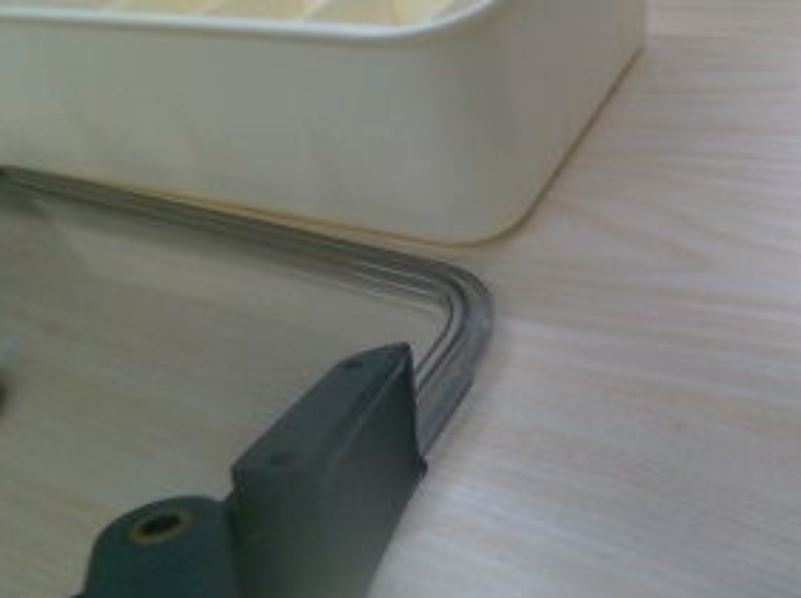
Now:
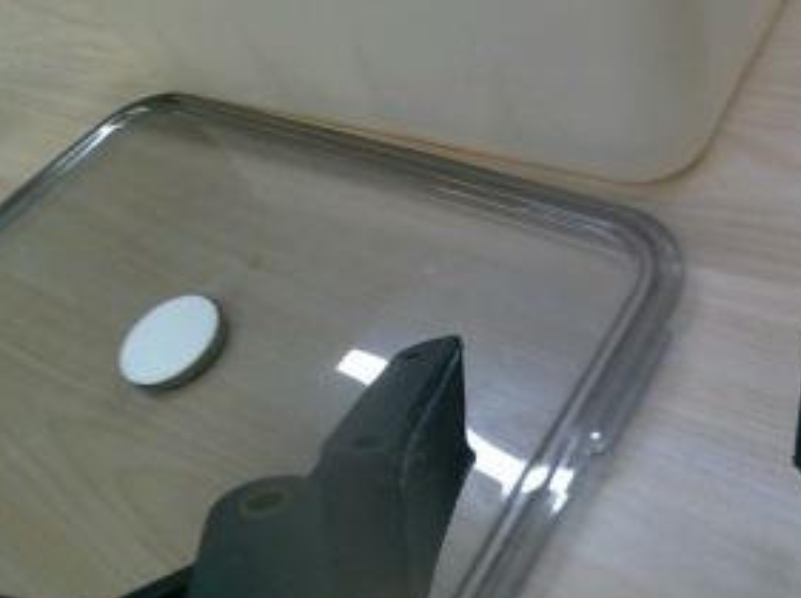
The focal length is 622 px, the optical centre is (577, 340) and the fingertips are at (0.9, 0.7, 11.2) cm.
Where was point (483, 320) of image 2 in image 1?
[288, 376]
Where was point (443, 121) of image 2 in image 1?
[269, 187]
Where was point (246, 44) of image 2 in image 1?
[71, 111]
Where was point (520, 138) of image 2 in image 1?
[342, 201]
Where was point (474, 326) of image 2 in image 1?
[278, 382]
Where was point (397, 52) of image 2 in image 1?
[217, 118]
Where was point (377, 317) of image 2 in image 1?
[177, 379]
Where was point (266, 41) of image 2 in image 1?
[91, 108]
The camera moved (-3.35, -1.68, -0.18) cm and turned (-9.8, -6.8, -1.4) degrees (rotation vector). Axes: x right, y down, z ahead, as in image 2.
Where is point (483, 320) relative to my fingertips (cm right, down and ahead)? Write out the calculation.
In image 1: (288, 376)
Lens distortion: small
Without the rotation = (288, 376) rotated by (9.8, 6.8, 1.4) degrees = (373, 264)
Parallax in x = 373 - 483 = -110 px
Pixels from centre = 373 - 577 = -204 px
Depth = (focal length * move right - pixels from centre * move ahead) / parallax = (622 * (-3.35) - (-204) * (-0.18)) / (-110) = (-2083.7 - 36.72) / (-110) = -2120.42 / (-110) = 19.3 cm
Right of the camera = (x - centre x) * depth / focal length = (483 - 577) * 19.3 / 622 = -2.9 cm
Down from the camera = (y - centre y) * depth / focal length = (320 - 340) * 19.3 / 622 = -0.6 cm
From the fingertips = (right, down, depth) - fingertips = (-2.9, -0.6, 19.3) - (0.9, 0.7, 11.2) = (-3.8, -1.3, 8.1) cm
Between the fingers? no
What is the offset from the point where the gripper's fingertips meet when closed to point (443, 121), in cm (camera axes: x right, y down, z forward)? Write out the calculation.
In image 1: (269, 187)
Lens distortion: small
Without the rotation = (269, 187) rotated by (9.8, 6.8, 1.4) degrees = (347, 72)
Parallax in x = 347 - 443 = -96 px
Pixels from centre = 347 - 577 = -230 px
Depth = (focal length * move right - pixels from centre * move ahead) / parallax = (622 * (-3.35) - (-230) * (-0.18)) / (-96) = (-2083.7 - 41.4) / (-96) = -2125.1 / (-96) = 22.1 cm
Right of the camera = (x - centre x) * depth / focal length = (443 - 577) * 22.1 / 622 = -4.8 cm
Down from the camera = (y - centre y) * depth / focal length = (121 - 340) * 22.1 / 622 = -7.8 cm
From the fingertips = (right, down, depth) - fingertips = (-4.8, -7.8, 22.1) - (0.9, 0.7, 11.2) = (-5.7, -8.5, 10.9) cm
Between the fingers? no
